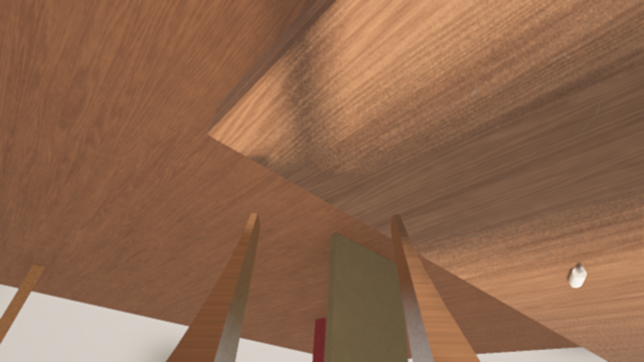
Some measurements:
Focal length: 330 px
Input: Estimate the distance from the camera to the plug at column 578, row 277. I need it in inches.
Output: It's roughly 11.4 in from the lens.
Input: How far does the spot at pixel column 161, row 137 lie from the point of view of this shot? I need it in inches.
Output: Close to 50.0 in.
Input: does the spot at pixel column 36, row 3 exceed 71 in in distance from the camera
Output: no
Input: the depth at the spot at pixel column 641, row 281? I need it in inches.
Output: Close to 12.1 in.
